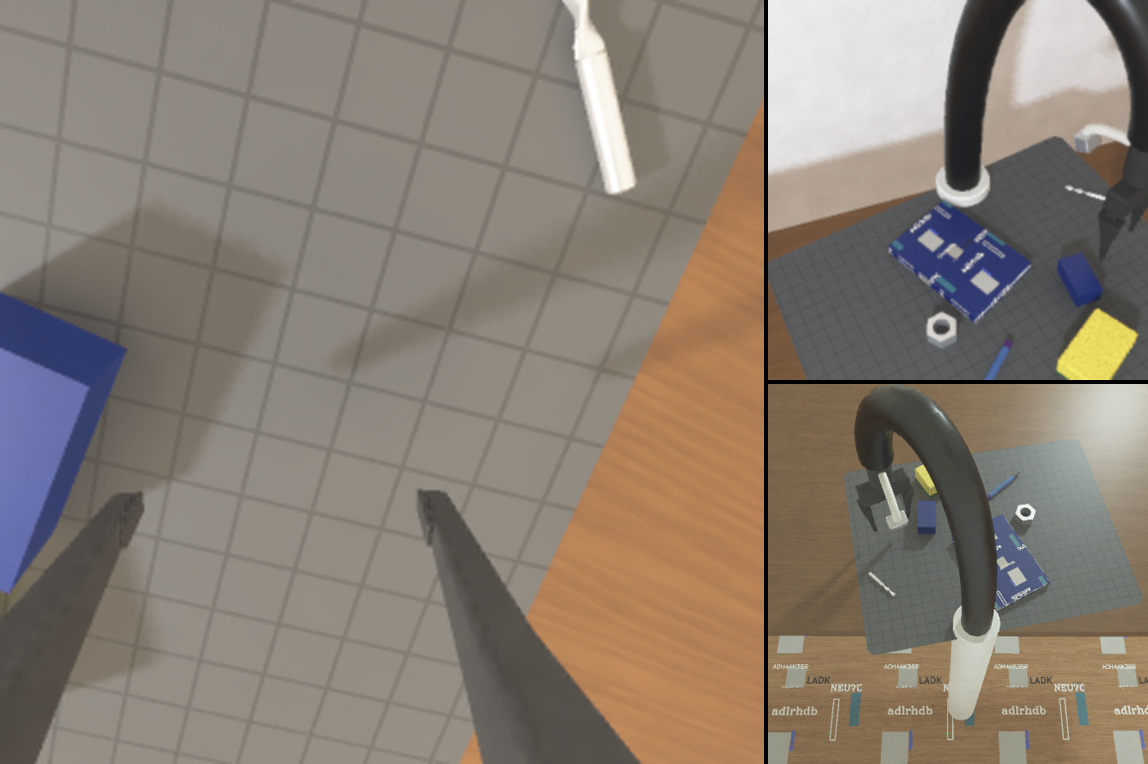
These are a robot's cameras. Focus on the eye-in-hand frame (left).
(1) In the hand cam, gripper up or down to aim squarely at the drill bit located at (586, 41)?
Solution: Needs to go up.
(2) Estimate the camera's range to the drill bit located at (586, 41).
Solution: That's 141 mm.
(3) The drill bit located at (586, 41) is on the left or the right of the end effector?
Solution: Right, judging by the image.
